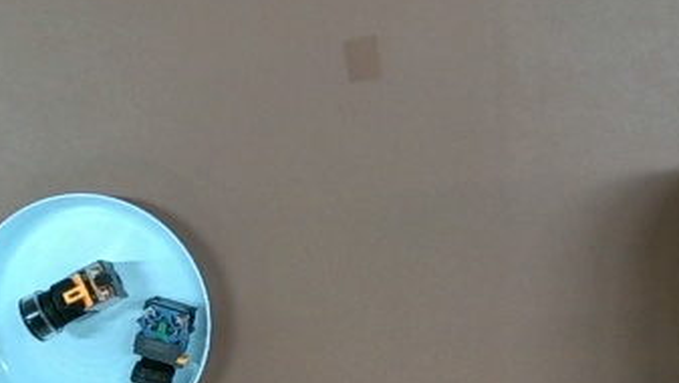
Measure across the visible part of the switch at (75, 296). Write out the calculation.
Physical size ~ 7.0 cm
Edges: (25, 324), (117, 274)
Size in pixels = sqrt((117 - 25)**2 + (324 - 274)**2) = 105 px
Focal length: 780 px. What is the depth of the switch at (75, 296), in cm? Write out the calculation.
Distance = focal length * physical size / size in pixels = 780 * 7.0 / 105 = 52.0 cm
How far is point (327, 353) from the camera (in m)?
0.564
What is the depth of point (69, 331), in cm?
57.5
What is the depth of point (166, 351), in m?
0.540
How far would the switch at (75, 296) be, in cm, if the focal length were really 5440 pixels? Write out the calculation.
Distance = focal length * physical size / size in pixels = 5440 * 7.0 / 105 = 362.7 cm
